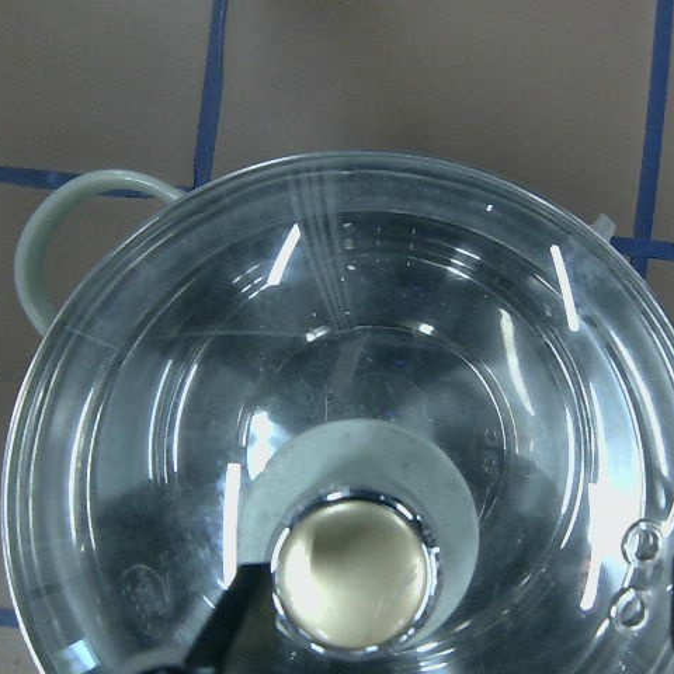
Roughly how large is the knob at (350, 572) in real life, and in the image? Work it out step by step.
True size ≈ 3.9 cm
Endpoints: (295, 524), (412, 626)
Size in pixels = √((412 − 295)² + (626 − 524)²) = 155 px
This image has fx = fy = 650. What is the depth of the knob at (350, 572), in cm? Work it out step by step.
Depth = focal length × true size / size in pixels = 650 × 3.9 / 155 = 16.4 cm
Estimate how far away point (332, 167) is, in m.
0.219
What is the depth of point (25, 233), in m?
0.229
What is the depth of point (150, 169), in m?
0.351
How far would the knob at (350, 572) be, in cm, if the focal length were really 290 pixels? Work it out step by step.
Depth = focal length × true size / size in pixels = 290 × 3.9 / 155 = 7.3 cm
